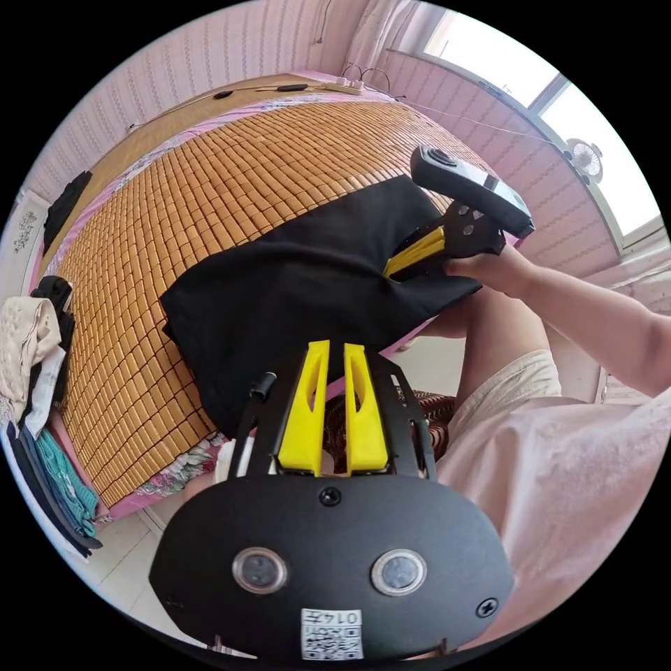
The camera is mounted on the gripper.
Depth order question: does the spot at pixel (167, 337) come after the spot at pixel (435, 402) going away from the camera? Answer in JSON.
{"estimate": false}
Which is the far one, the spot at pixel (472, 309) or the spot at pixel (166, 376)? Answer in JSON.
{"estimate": "spot at pixel (472, 309)"}
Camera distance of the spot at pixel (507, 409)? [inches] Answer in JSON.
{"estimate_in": 9.3}
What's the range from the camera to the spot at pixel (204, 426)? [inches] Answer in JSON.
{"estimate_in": 11.0}
